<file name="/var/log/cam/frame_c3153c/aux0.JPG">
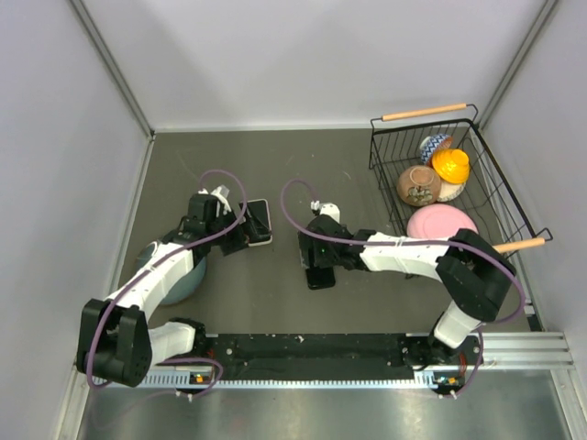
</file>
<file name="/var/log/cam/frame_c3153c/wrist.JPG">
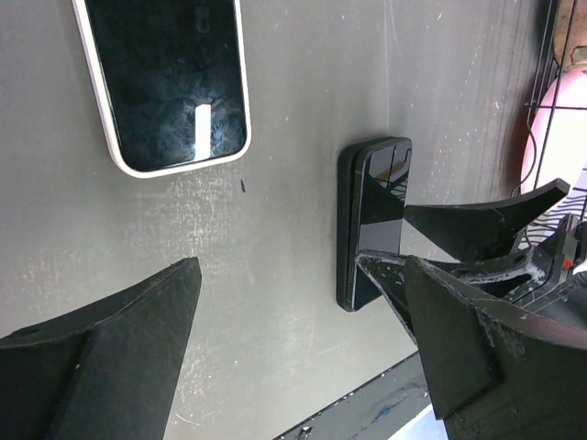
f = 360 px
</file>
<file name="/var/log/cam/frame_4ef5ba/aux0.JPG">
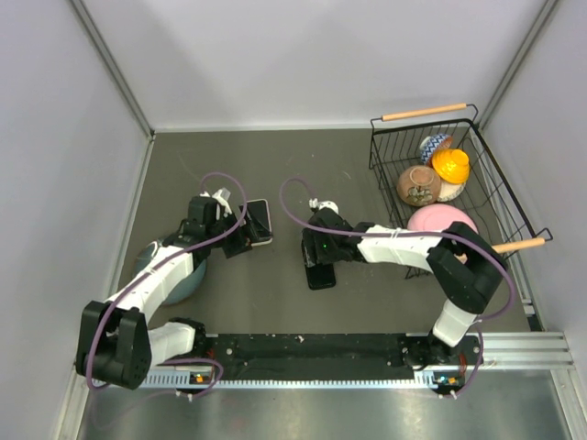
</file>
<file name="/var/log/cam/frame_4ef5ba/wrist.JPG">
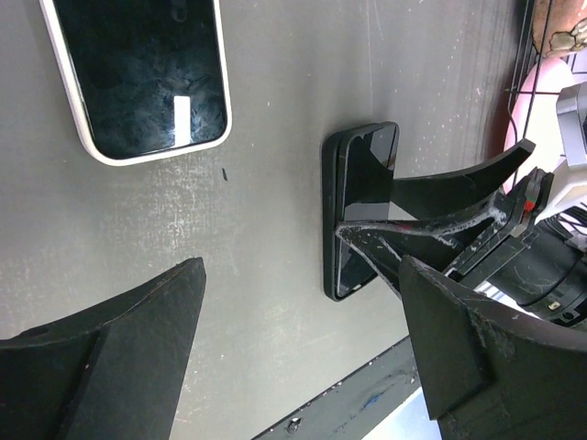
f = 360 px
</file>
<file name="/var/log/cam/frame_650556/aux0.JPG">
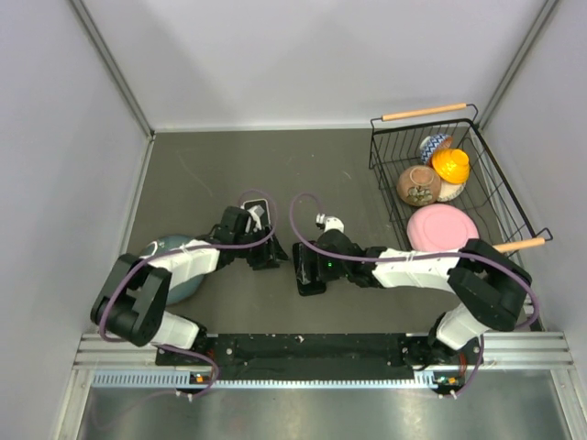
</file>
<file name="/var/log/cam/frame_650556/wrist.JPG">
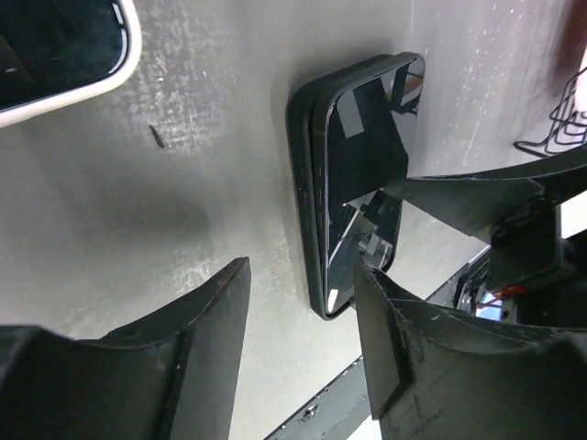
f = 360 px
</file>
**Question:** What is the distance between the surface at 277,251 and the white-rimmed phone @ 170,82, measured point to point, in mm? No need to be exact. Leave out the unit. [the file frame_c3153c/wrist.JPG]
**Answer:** 136

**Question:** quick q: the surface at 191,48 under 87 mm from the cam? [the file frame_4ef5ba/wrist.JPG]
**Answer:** Nope.

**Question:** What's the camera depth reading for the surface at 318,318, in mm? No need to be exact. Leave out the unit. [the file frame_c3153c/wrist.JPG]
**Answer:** 316

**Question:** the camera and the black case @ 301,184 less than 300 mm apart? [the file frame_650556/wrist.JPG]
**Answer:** Yep.

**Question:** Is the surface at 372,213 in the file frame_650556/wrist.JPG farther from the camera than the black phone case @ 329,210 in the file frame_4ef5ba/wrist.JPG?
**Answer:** Nope.

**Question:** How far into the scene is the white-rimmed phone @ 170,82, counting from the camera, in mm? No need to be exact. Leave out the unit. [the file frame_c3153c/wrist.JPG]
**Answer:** 173

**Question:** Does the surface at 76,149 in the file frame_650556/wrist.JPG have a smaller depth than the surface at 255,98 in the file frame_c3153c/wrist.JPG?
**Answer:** Yep.

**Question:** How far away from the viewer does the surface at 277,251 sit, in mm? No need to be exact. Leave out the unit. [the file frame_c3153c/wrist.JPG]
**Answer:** 263

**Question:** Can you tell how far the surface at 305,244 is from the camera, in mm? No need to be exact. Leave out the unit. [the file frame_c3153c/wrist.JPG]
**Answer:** 280

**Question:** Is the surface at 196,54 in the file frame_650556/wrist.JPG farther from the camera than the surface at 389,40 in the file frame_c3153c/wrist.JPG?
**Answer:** Nope.

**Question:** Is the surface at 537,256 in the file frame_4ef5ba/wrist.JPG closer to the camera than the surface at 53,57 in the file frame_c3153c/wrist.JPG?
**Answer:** Nope.

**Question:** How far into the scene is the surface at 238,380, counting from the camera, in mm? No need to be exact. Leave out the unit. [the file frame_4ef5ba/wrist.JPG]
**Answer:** 279

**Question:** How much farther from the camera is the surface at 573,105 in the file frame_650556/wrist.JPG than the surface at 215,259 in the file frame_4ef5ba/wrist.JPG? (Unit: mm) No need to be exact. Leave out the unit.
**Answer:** 153

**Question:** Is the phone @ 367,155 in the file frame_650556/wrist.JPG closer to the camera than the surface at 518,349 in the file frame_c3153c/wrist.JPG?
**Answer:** Nope.

